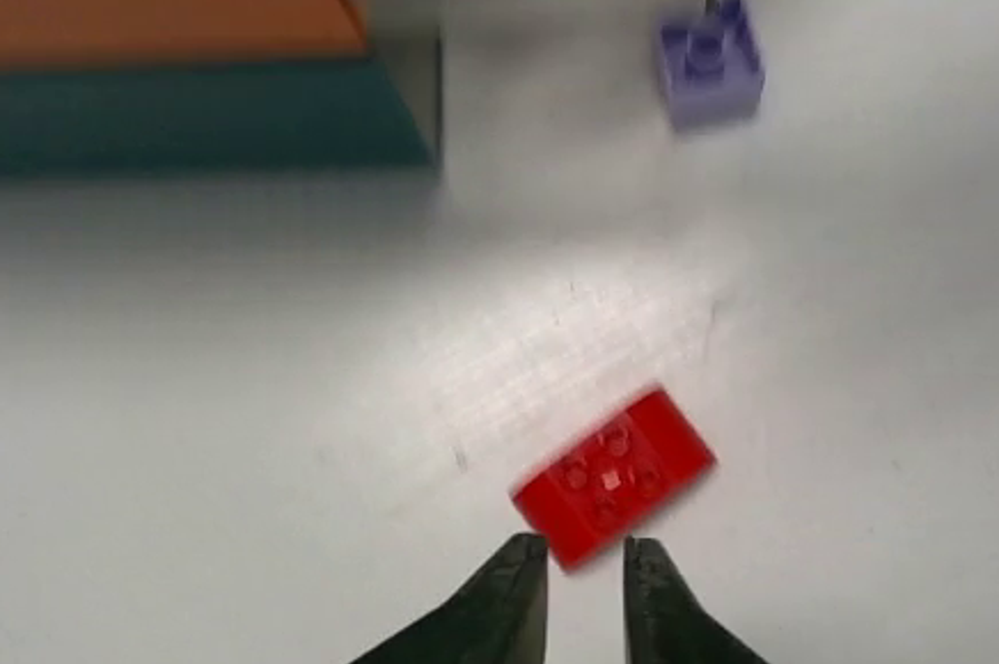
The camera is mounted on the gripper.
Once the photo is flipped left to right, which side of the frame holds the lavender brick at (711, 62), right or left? left
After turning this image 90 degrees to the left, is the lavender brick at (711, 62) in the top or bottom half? top
